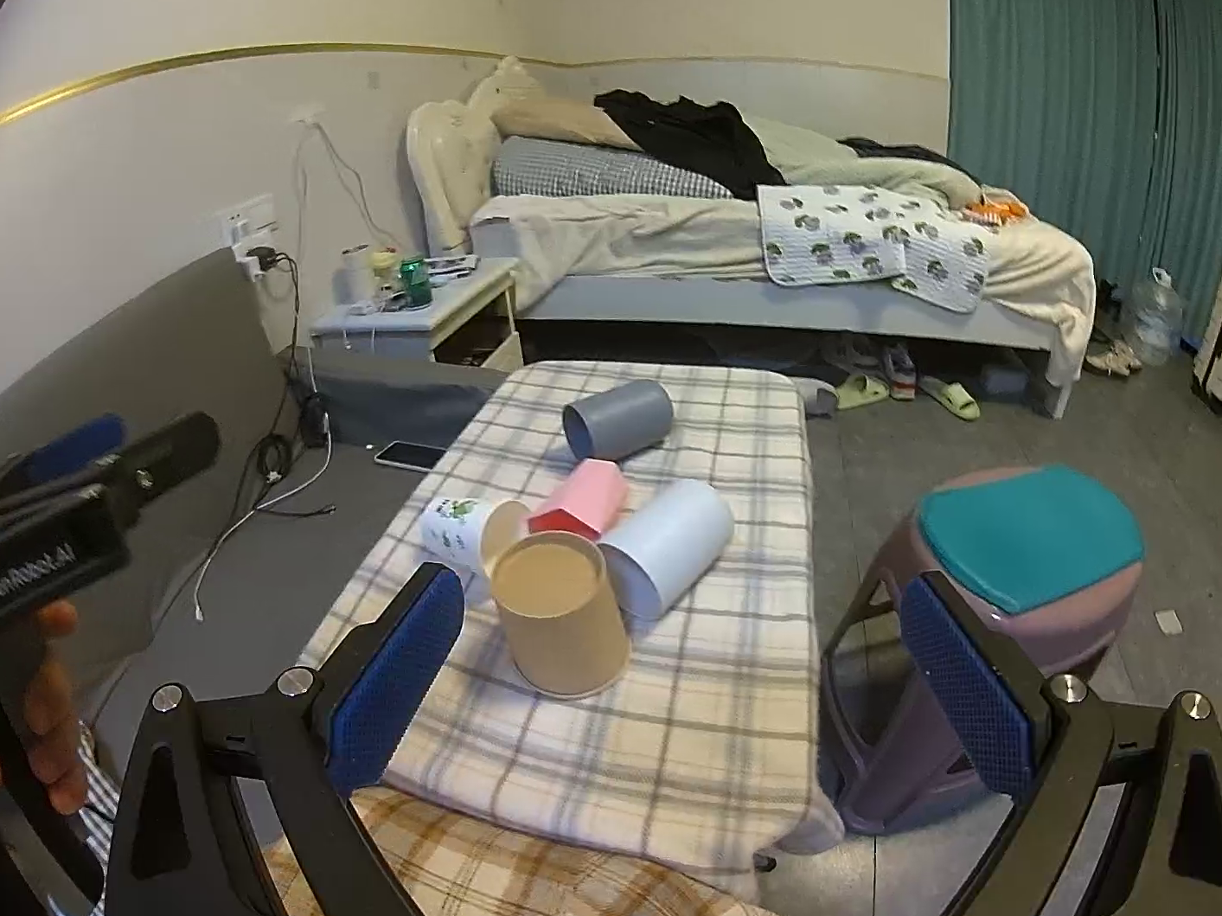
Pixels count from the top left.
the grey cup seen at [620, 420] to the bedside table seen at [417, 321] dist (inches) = 29.7
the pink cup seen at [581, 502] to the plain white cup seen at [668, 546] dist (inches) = 3.3
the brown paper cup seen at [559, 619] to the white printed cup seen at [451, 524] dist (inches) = 6.1
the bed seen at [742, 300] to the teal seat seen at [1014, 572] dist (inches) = 44.9
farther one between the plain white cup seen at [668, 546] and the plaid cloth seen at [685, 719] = plain white cup
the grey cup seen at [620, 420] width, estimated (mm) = 72
